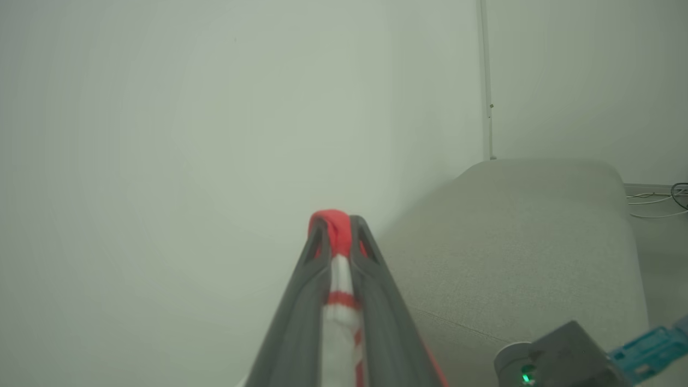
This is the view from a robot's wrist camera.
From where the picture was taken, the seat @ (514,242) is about 0.58m away.
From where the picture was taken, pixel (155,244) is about 0.46m away.
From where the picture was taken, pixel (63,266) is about 0.37m away.
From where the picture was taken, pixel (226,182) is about 0.55m away.
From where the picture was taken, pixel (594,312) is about 0.38m away.
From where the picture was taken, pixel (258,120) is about 0.59m away.
